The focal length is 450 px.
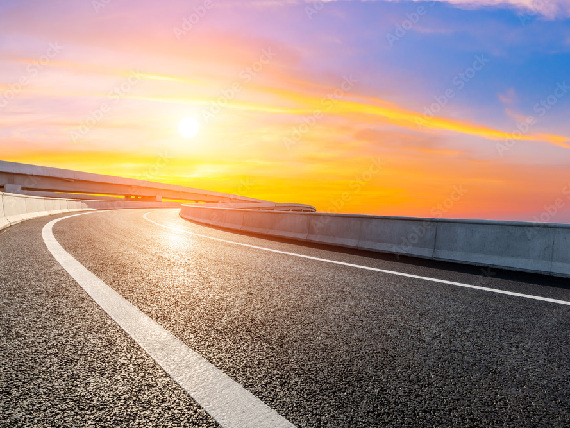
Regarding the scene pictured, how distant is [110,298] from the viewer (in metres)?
4.98

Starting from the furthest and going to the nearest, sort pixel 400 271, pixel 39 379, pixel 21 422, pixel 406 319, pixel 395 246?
pixel 395 246 → pixel 400 271 → pixel 406 319 → pixel 39 379 → pixel 21 422

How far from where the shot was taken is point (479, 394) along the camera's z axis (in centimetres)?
276

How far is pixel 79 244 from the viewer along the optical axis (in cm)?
1012

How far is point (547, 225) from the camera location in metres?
8.83

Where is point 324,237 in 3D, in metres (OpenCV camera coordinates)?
(1.20, 0.72, 13.55)

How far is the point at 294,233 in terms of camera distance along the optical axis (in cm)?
1478

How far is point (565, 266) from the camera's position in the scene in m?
8.36

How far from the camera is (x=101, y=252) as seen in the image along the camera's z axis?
8893 millimetres

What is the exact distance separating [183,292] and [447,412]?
369 centimetres

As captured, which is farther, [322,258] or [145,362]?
[322,258]

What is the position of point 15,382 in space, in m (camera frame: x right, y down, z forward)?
(-1.63, 1.02, 2.67)

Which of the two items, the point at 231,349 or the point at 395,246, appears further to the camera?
the point at 395,246

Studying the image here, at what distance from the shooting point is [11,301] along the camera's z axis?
15.2 feet

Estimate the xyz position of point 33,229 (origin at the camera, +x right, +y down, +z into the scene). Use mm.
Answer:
(-7627, 470, 13398)

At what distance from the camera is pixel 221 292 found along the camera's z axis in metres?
5.54

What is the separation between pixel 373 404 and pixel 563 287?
609 centimetres

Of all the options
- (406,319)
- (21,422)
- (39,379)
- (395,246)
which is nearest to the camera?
(21,422)

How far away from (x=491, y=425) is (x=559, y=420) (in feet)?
1.36

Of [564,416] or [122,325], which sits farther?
[122,325]

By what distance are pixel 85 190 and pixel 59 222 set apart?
62554mm

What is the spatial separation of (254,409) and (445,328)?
2464mm

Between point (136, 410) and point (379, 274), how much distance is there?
18.5ft
